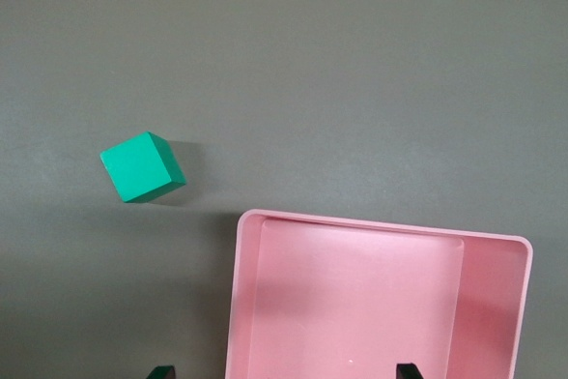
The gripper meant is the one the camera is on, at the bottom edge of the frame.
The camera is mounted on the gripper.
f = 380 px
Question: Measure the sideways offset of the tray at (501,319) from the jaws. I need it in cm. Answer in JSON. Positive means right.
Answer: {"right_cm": 18.2}

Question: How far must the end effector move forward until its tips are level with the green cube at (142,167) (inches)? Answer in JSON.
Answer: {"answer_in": 7.2}

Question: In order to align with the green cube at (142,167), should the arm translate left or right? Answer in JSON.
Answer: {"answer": "left"}

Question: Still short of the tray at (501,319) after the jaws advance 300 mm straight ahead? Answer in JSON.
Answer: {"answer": false}

